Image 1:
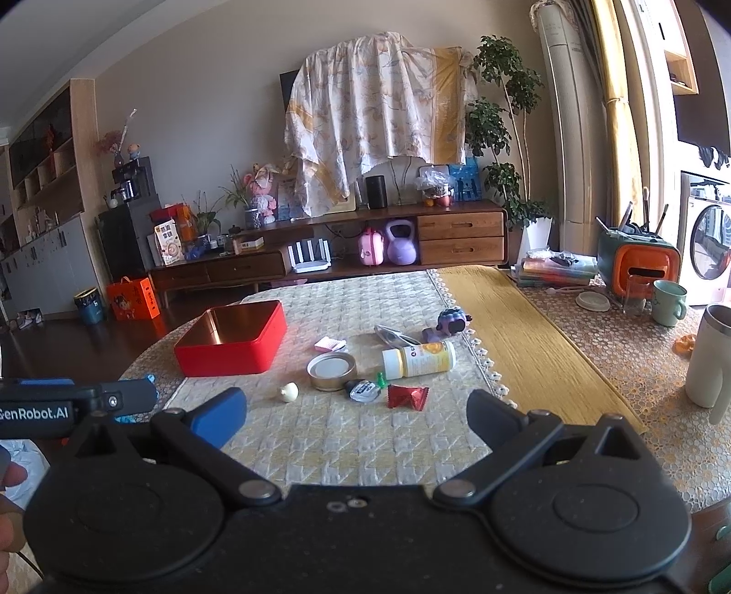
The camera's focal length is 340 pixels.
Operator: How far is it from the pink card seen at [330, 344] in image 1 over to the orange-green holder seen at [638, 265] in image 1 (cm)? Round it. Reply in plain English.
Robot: As the crow flies, the pink card seen at [330, 344] in image 1 to the orange-green holder seen at [638, 265] in image 1 is 66 centimeters.
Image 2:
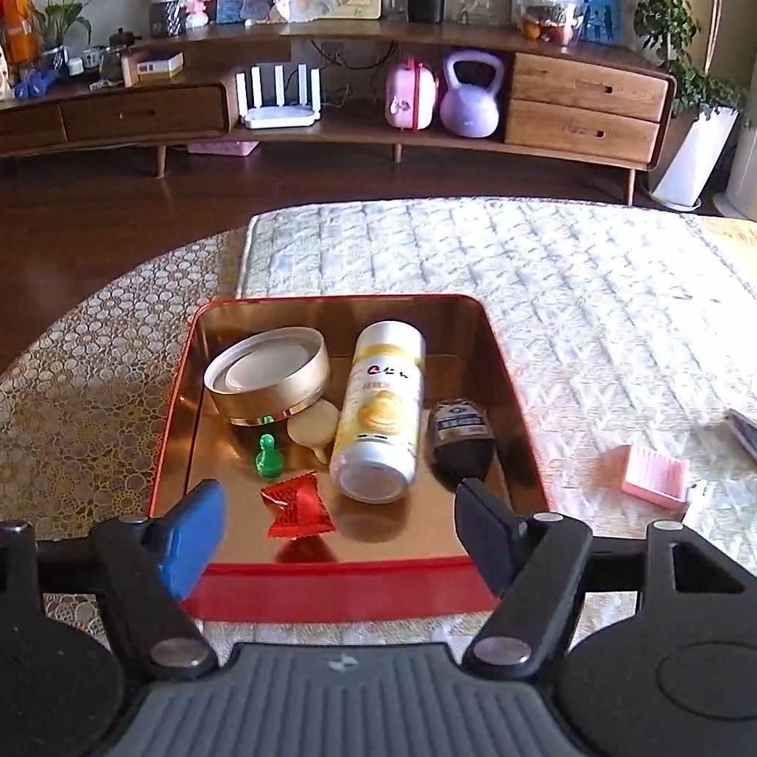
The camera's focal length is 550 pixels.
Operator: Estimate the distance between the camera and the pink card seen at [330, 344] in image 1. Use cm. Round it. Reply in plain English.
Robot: The pink card seen at [330, 344] in image 1 appears at a camera distance of 61 centimeters.
